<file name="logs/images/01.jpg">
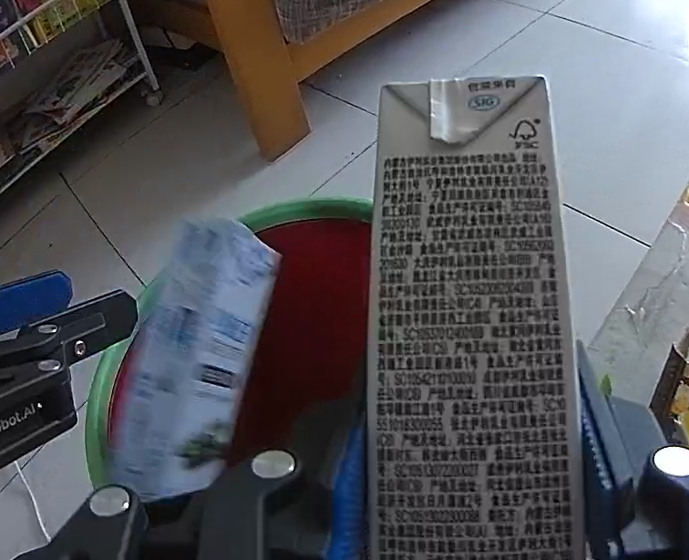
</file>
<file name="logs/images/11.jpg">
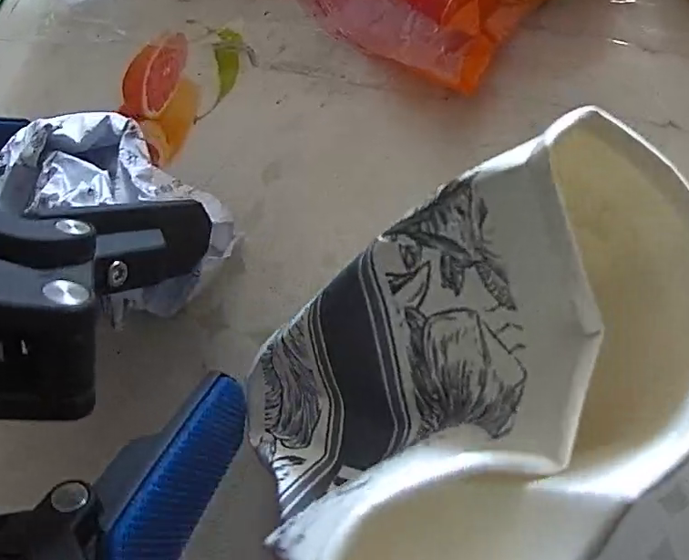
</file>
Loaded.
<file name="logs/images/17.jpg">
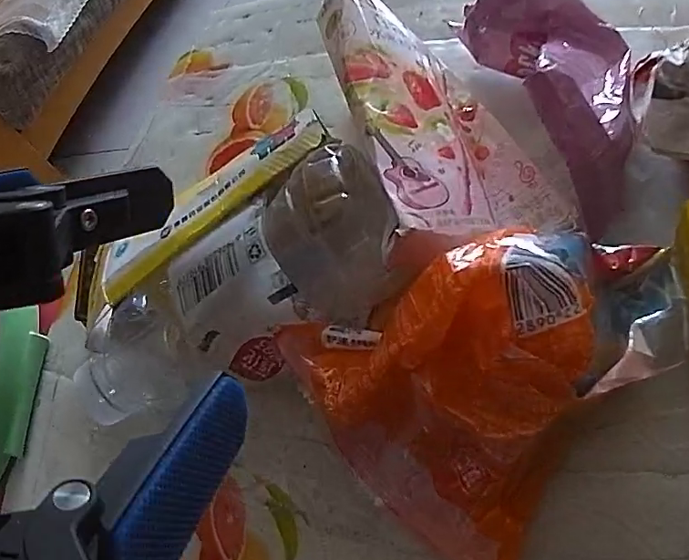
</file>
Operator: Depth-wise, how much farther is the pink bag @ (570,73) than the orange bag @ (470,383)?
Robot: approx. 1.6 in
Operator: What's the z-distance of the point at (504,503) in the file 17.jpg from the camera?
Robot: approx. 6.2 in
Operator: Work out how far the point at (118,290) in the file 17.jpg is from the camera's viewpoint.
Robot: approx. 8.8 in
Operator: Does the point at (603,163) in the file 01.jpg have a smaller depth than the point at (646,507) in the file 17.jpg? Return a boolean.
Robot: false
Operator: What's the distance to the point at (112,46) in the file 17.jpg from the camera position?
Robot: approx. 47.3 in
